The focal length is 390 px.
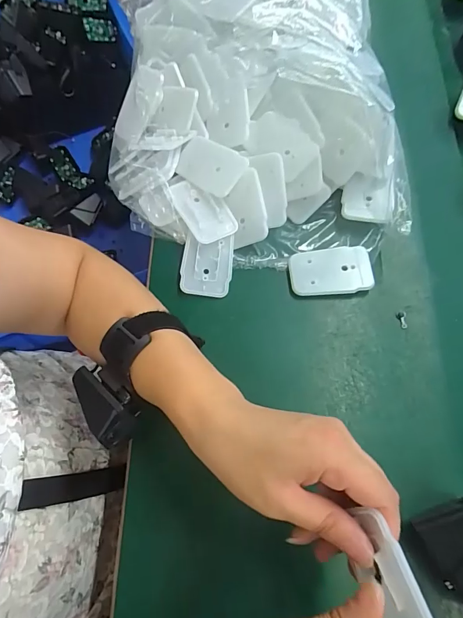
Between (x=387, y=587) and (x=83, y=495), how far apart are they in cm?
25.4

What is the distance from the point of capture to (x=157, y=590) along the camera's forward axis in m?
0.262

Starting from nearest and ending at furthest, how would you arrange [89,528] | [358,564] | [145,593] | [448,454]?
[358,564]
[145,593]
[448,454]
[89,528]

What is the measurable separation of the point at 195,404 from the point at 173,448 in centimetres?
10.2

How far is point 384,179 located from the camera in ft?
1.183

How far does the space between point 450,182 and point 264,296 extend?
23.6 centimetres

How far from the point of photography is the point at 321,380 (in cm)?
32.3

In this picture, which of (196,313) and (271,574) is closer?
(271,574)

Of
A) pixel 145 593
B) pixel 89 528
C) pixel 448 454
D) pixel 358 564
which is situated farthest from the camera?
pixel 89 528

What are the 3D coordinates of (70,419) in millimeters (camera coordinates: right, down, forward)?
(-165, 114, 374)

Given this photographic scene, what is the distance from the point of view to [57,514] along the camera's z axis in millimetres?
305

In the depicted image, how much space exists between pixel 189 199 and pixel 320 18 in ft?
0.726

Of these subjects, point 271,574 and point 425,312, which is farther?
point 425,312

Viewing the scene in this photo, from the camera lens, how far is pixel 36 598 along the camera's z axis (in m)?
0.279

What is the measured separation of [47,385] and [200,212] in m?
0.244

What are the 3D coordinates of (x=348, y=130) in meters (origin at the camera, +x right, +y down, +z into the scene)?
(0.095, -0.149, 0.348)

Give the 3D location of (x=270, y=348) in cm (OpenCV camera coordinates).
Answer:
(3.1, 3.5, 33.7)

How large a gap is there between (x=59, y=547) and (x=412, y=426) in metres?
0.301

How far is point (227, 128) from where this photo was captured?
383mm

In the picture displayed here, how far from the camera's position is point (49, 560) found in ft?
0.947

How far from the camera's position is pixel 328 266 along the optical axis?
1.159 ft

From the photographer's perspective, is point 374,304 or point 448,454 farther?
point 374,304

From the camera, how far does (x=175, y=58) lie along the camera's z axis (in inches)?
16.04
